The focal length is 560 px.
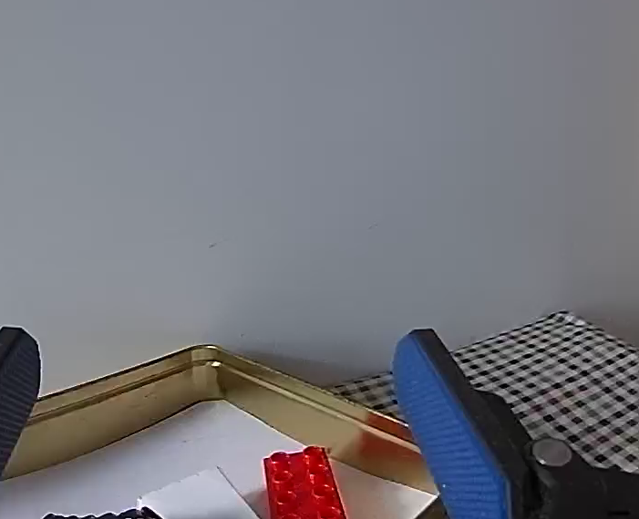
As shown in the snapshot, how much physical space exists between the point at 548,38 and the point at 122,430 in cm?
45.2

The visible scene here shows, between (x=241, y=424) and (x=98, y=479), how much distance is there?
3.82 inches

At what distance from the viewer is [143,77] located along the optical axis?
306mm

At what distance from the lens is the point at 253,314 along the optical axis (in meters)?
0.38

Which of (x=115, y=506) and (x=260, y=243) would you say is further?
(x=260, y=243)

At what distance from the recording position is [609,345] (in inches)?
17.27

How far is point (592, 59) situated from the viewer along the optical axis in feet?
1.54

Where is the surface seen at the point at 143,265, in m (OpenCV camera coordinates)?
(-0.106, 0.005, 0.334)

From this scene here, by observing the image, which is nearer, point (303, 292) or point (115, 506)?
point (115, 506)

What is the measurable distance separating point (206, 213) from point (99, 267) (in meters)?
0.07

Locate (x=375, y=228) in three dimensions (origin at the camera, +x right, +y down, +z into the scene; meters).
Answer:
(0.040, -0.022, 0.406)

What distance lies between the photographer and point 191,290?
0.35 m

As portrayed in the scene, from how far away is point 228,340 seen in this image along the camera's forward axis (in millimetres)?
381

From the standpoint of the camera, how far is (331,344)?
418 mm

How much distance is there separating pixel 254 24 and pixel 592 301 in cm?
44.7

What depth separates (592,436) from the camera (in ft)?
1.07

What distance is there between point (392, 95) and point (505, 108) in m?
0.11

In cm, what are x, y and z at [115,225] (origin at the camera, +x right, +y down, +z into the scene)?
(-12.0, -1.9, 32.0)

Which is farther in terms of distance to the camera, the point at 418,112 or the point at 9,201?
the point at 418,112

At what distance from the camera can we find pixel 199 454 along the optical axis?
1.055ft

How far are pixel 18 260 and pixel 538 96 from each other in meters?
0.42
